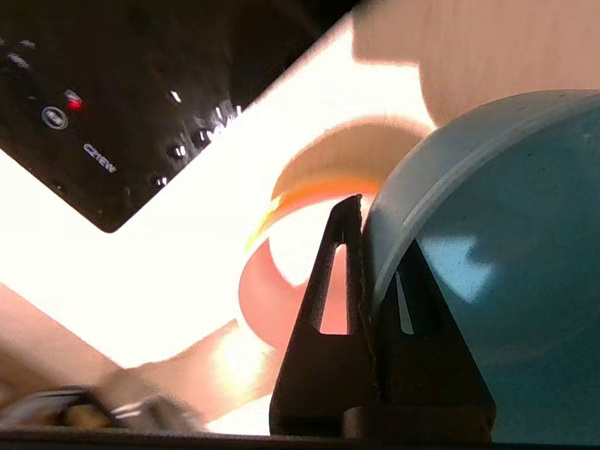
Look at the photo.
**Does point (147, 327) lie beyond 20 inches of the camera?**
No

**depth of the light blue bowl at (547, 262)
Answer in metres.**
I'd estimate 0.150 metres.

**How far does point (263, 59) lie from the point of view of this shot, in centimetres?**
The depth is 22.6 centimetres.

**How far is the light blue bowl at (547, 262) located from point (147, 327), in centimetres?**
I'd say 28.9 centimetres.

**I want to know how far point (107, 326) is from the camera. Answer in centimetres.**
33.3 centimetres from the camera.

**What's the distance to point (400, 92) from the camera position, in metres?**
Around 0.232 metres.

